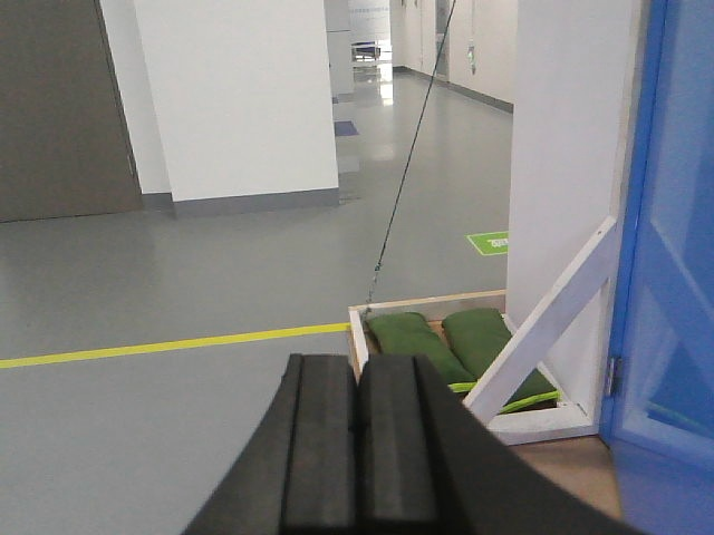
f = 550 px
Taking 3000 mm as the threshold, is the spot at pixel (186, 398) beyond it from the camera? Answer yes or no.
No.
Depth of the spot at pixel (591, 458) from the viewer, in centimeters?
128.2 cm.
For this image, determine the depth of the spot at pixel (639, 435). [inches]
45.9 in.
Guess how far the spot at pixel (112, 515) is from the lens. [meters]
1.256 m.
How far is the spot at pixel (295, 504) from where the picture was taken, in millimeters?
79 mm.
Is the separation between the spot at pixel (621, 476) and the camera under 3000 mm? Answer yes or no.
Yes.
